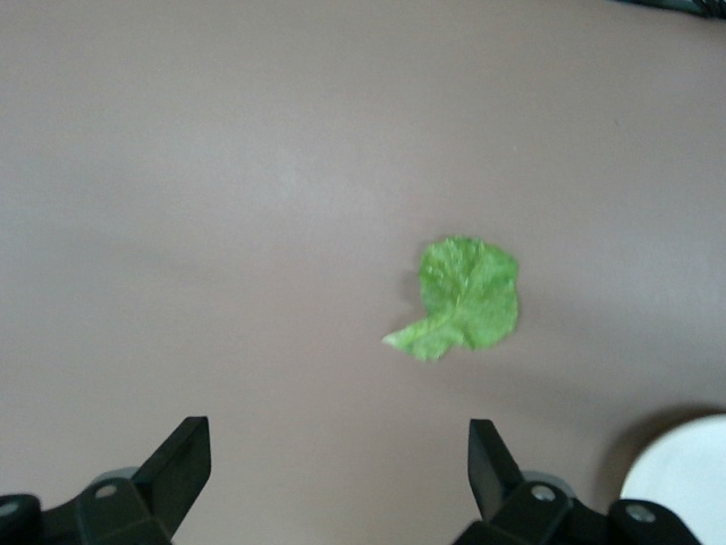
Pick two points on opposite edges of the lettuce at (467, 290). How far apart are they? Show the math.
Actual size ~ 14.3 cm
Edge pixels: (437, 359), (489, 244)
Apparent size = sqrt((489 - 437)**2 + (359 - 244)**2) = 126 px
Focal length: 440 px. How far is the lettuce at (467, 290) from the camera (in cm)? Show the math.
Distance = focal length * actual size / apparent size = 440 * 14.3 / 126 = 49.9 cm
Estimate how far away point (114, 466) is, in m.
0.582
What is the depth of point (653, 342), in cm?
47.5
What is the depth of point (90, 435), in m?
0.583
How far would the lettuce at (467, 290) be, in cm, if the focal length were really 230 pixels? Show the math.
Distance = focal length * actual size / apparent size = 230 * 14.3 / 126 = 26.1 cm
